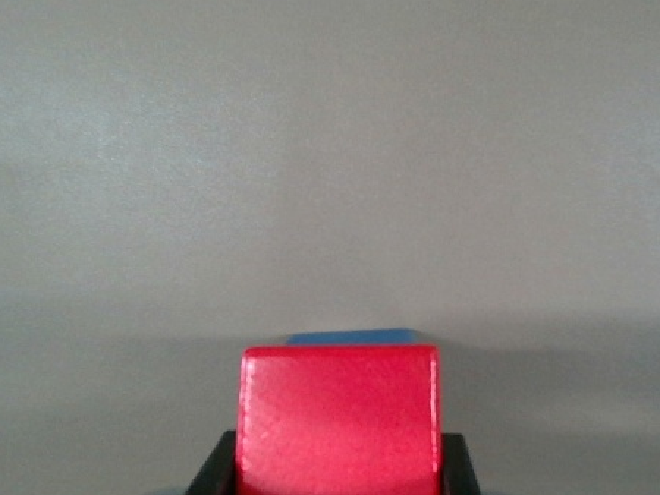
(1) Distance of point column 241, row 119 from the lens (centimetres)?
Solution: 23.9
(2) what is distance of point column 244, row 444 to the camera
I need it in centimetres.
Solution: 13.7
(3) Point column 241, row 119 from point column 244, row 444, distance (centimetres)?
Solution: 14.3
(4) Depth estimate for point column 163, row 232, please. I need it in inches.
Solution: 9.6
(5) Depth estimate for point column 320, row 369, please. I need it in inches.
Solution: 5.4
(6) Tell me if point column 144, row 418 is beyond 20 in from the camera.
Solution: no
